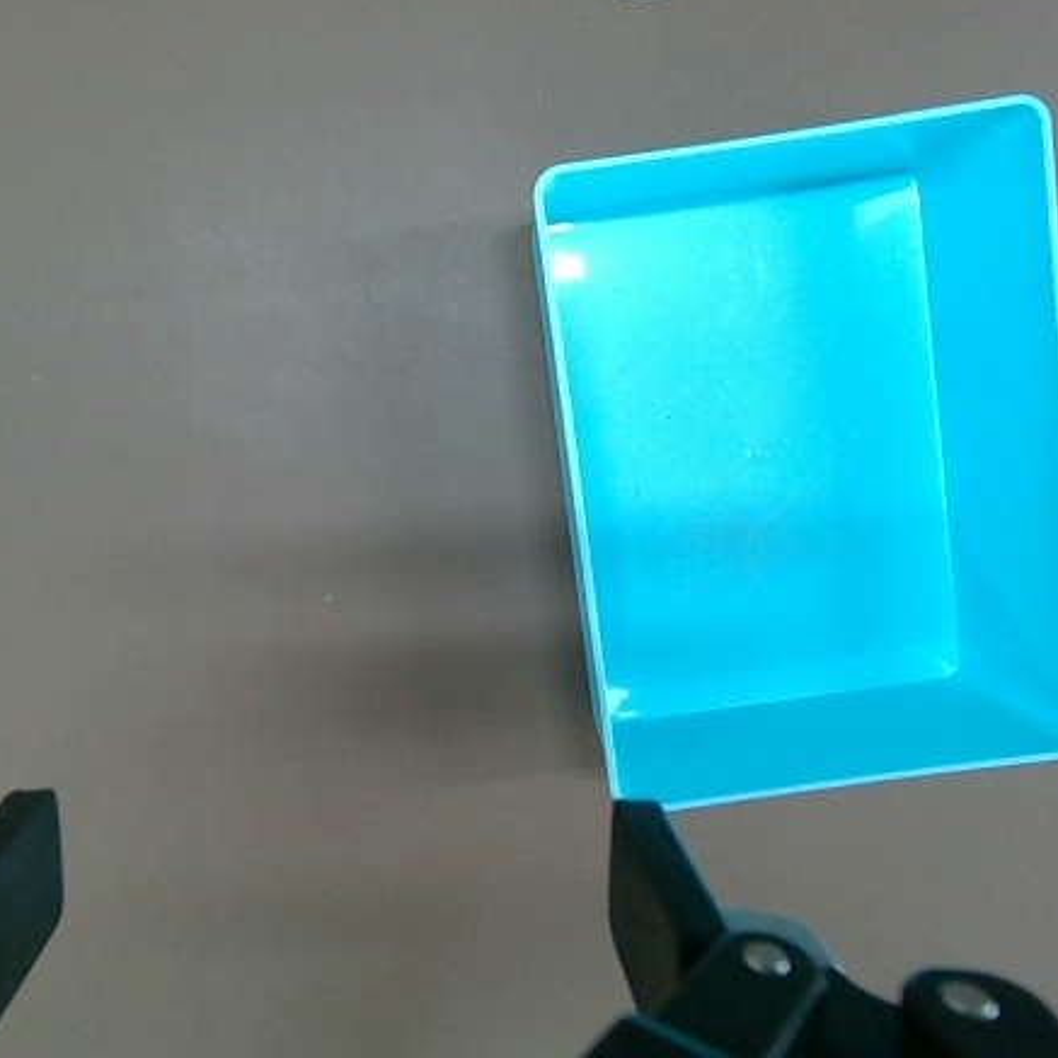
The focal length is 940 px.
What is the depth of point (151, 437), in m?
0.556
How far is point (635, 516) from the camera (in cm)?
55.4
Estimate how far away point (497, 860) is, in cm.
57.6
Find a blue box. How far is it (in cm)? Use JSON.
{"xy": [805, 330], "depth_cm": 54.1}
